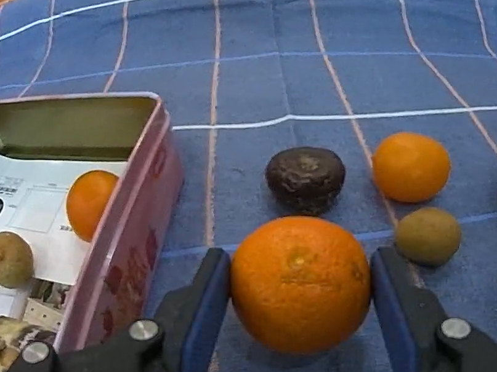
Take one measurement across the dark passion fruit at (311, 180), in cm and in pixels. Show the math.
Actual span ≈ 3.6 cm
Endpoints: (265, 177), (343, 183)
Apparent span = √((343 − 265)² + (183 − 177)²) = 78 px
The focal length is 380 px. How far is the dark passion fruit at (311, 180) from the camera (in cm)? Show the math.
Distance = focal length × actual span ÷ apparent span = 380 × 3.6 ÷ 78 = 17.5 cm
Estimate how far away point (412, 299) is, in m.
0.089
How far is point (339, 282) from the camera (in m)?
0.104
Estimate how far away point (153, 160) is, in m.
0.152
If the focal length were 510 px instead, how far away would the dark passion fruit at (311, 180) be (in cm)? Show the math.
Distance = focal length × actual span ÷ apparent span = 510 × 3.6 ÷ 78 = 23.5 cm
